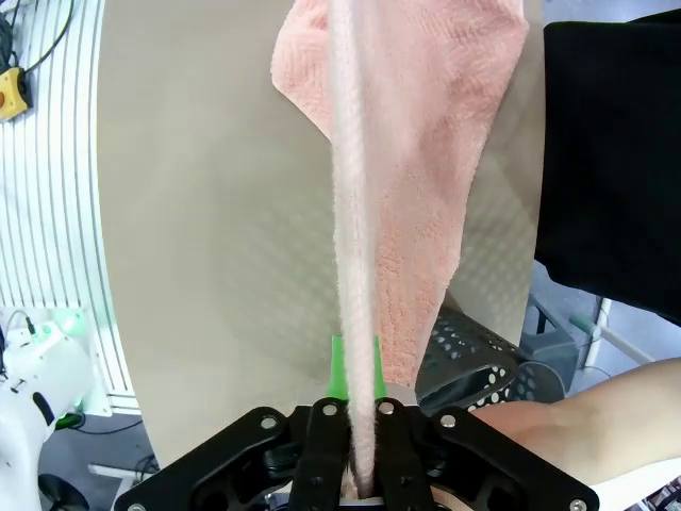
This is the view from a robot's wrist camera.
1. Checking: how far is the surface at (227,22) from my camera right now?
38.6cm
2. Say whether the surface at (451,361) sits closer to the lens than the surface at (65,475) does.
yes
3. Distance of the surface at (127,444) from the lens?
161.5cm
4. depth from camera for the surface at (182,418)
52.3cm
